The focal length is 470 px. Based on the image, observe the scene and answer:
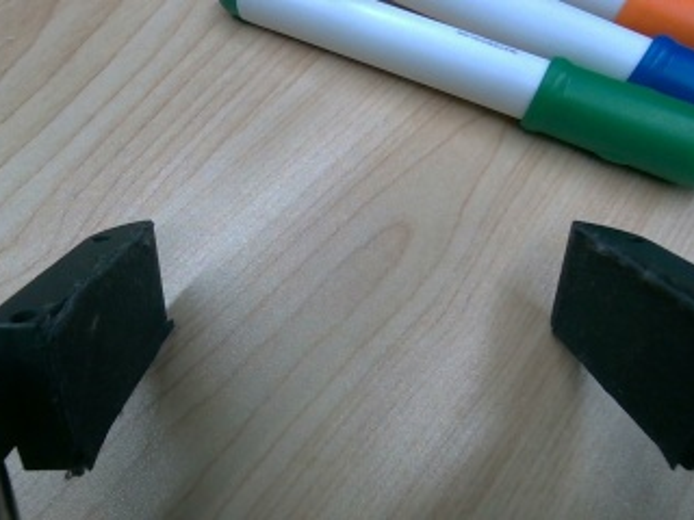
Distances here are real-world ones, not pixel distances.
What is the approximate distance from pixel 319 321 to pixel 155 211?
1.85 inches

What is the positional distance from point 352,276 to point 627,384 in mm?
55

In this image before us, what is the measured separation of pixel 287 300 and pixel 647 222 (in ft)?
0.28

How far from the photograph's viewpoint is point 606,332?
75 millimetres

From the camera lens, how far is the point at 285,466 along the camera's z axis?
89 millimetres

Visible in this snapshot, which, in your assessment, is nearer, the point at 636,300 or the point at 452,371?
the point at 636,300

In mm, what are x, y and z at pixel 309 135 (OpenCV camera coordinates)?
(-10, -32, 119)

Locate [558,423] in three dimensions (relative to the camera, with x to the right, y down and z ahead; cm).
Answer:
(4.2, 3.2, 9.5)

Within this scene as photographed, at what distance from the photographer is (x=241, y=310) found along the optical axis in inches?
3.96

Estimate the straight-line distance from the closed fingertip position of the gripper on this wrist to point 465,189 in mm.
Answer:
31

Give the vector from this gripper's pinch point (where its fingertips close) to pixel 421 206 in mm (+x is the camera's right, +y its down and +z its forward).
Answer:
(13, -15, 1)

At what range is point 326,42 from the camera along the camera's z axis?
4.89 inches

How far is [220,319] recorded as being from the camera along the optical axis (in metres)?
0.10

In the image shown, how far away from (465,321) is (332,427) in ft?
0.12

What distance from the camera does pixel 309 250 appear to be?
0.11 meters

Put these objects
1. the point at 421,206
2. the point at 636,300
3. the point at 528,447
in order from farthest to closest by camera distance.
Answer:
the point at 421,206 → the point at 528,447 → the point at 636,300

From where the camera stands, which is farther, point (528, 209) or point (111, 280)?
point (528, 209)

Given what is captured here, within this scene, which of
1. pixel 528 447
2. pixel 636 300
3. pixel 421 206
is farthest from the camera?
pixel 421 206

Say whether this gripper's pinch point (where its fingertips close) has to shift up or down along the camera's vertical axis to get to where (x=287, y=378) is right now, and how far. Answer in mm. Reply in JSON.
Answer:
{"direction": "down", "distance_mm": 22}

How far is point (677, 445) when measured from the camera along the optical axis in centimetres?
6.3

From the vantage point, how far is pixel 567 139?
0.12 meters

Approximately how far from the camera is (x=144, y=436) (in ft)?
0.29

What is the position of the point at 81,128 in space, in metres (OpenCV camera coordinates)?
(-0.068, -0.034, 0.117)

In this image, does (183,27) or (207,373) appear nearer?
(207,373)

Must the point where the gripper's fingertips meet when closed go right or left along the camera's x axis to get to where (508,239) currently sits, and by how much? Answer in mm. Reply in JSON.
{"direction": "right", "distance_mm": 33}

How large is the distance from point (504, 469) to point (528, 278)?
0.04m
